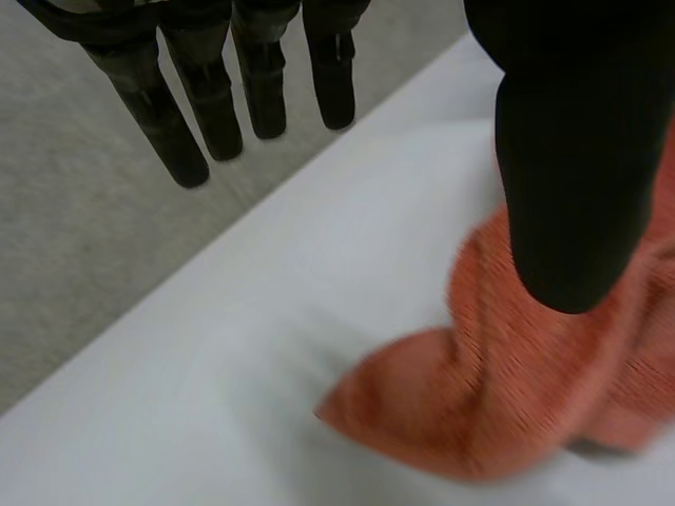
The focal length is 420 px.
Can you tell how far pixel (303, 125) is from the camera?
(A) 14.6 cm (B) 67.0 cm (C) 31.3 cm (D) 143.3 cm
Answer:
(B)
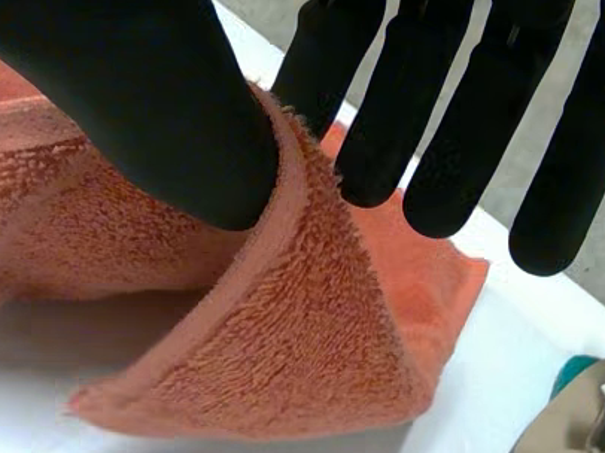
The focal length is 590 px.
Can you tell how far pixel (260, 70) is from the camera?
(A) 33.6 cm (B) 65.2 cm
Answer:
(B)
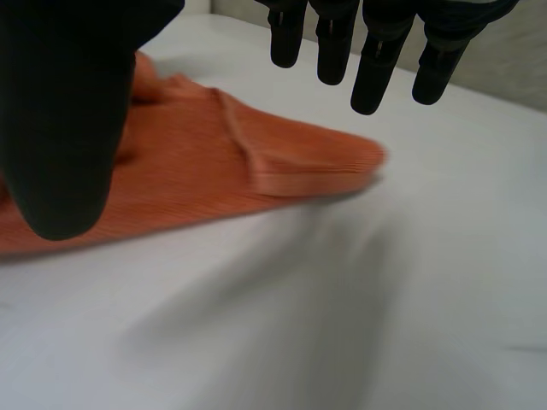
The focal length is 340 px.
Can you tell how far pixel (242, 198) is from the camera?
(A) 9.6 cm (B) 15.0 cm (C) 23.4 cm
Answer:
(C)
